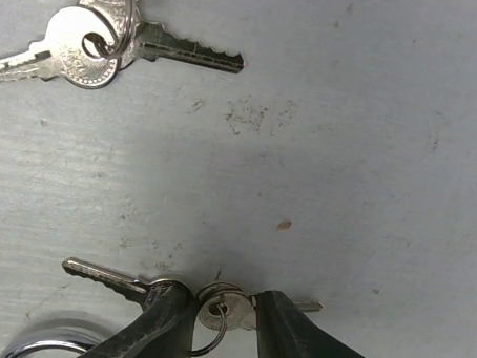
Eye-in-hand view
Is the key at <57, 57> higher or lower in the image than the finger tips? Higher
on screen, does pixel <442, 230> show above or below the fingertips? Above
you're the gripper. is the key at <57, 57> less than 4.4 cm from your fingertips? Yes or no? No
